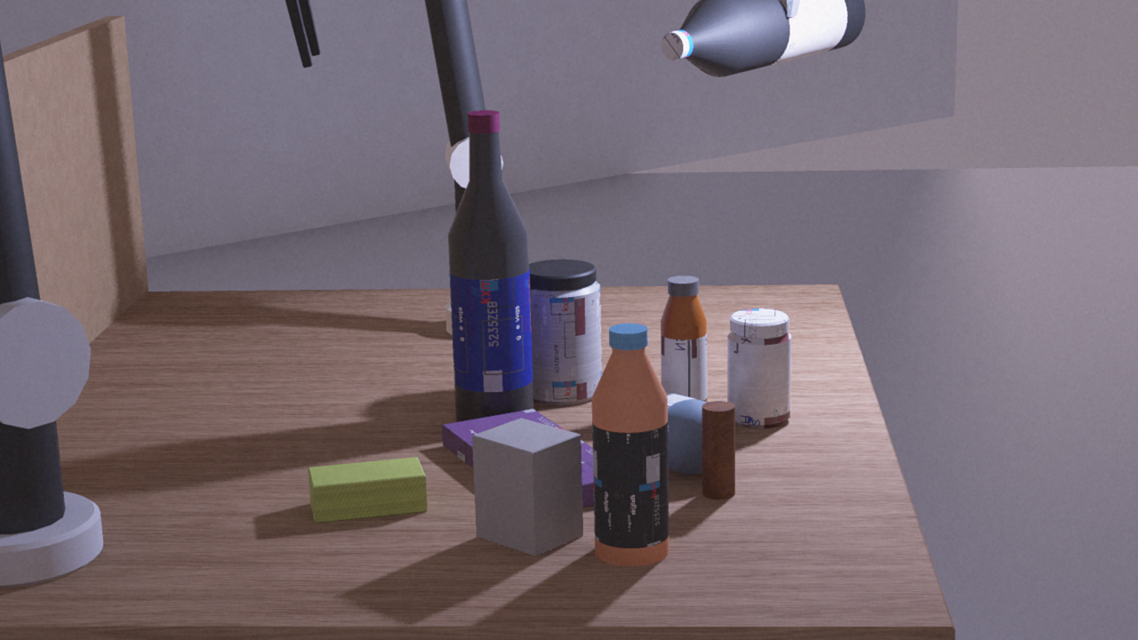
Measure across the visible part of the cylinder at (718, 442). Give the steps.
Actual size ≈ 8.5 cm
Edge pixels: (718, 401), (718, 499)
Size in pixels = 499 - 401 = 98 px
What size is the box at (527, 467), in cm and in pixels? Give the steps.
Actual size ≈ 11.0 cm
Edge pixels: (526, 419), (529, 554)
Size in pixels = √((529 - 526)² + (554 - 419)²) = 135 px
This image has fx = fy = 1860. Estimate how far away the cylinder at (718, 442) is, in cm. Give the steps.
Distance = focal length × actual size / size in pixels = 1860 × 8.5 / 98 = 161.3 cm
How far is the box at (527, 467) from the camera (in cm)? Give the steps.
Distance = focal length × actual size / size in pixels = 1860 × 11.0 / 135 = 151.6 cm
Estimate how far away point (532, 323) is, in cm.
182.7
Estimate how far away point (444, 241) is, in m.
5.28
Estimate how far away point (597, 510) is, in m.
1.46
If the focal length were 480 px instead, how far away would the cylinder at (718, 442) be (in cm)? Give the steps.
Distance = focal length × actual size / size in pixels = 480 × 8.5 / 98 = 41.6 cm
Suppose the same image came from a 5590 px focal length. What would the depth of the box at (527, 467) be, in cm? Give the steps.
Distance = focal length × actual size / size in pixels = 5590 × 11.0 / 135 = 455.5 cm
